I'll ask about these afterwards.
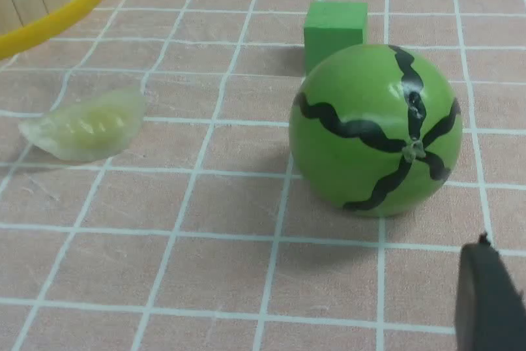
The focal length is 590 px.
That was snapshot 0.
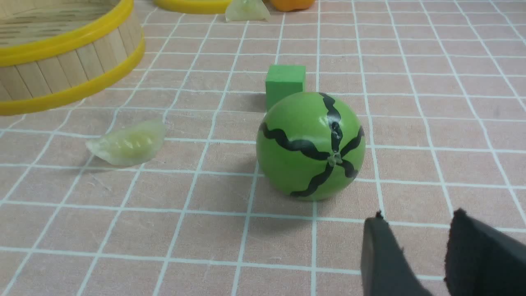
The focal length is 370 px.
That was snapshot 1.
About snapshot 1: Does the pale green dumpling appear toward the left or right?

left

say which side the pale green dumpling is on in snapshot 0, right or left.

left

